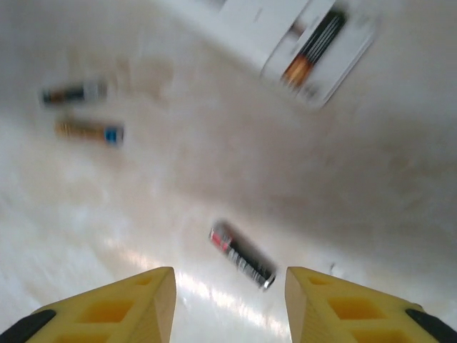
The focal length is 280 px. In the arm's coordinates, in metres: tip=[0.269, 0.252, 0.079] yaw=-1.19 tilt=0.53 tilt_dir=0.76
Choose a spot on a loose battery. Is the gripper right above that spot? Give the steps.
Loose battery: pixel (241, 255)
Going straight down, the gripper lands at: (254, 240)
Offset right in the picture: about -0.007 m
Offset up in the picture: about -0.009 m
Picture right, in the arm's axes = (cos(yaw), sin(yaw)) = (cos(-1.19), sin(-1.19)) = (0.372, -0.928)
Picture up, in the arm's axes = (-sin(yaw), cos(yaw)) = (0.928, 0.372)
Move = offset right * picture right + offset up * picture up = -0.007 * (0.372, -0.928) + (-0.009) * (0.928, 0.372) = (-0.011, 0.003) m
Target = tip + move = (0.269, 0.252) + (-0.011, 0.003) = (0.258, 0.255) m
Distance to move = sqrt((-0.011)^2 + 0.003^2) = 0.011 m
Lined up (within 0.02 m)? 0.011 < 0.02, so yes
